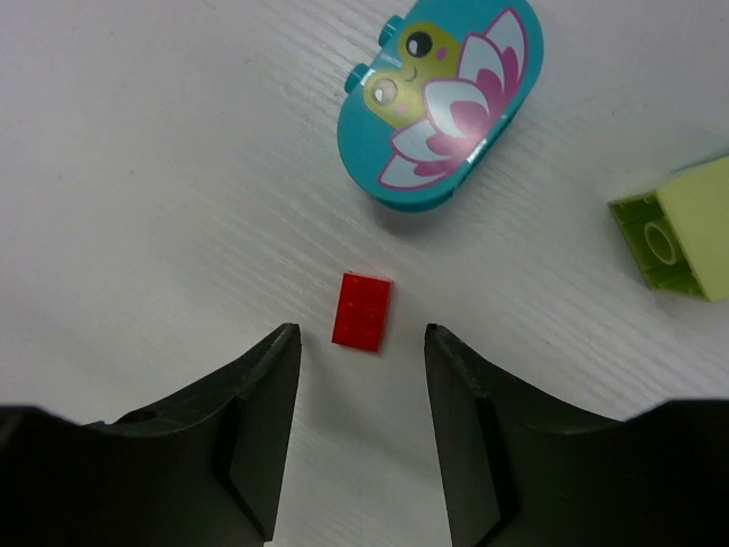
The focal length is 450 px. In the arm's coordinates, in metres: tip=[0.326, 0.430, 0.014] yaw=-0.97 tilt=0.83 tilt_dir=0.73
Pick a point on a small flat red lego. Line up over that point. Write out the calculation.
Small flat red lego: at (362, 311)
Spot straight below the gripper: (360, 334)
Gap right in the picture ≈ 0.001 m
Gap up in the picture ≈ 0.007 m
Picture right, in the arm's axes = (cos(yaw), sin(yaw)) = (cos(-0.97), sin(-0.97)) = (0.565, -0.825)
Picture up, in the arm's axes = (-sin(yaw), cos(yaw)) = (0.825, 0.565)
Move = gap right * picture right + gap up * picture up = 0.001 * (0.565, -0.825) + 0.007 * (0.825, 0.565) = (0.006, 0.003) m
Target = tip + move = (0.326, 0.430) + (0.006, 0.003) = (0.332, 0.433) m
Distance to move = sqrt(0.006^2 + 0.003^2) = 0.007 m
Lined up to begin with (within 0.02 m)? 0.007 < 0.02, so yes
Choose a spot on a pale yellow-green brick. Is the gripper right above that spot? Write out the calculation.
Pale yellow-green brick: at (680, 231)
Spot straight below the gripper: (360, 334)
Gap right in the picture ≈ 0.084 m
Gap up in the picture ≈ 0.031 m
Picture right, in the arm's axes = (cos(yaw), sin(yaw)) = (cos(-0.97), sin(-0.97)) = (0.565, -0.825)
Picture up, in the arm's axes = (-sin(yaw), cos(yaw)) = (0.825, 0.565)
Move = gap right * picture right + gap up * picture up = 0.084 * (0.565, -0.825) + 0.031 * (0.825, 0.565) = (0.073, -0.052) m
Target = tip + move = (0.326, 0.430) + (0.073, -0.052) = (0.399, 0.378) m
Distance to move = sqrt(0.073^2 + (-0.052)^2) = 0.090 m
Lined up (within 0.02 m)? 0.090 >= 0.02, so no
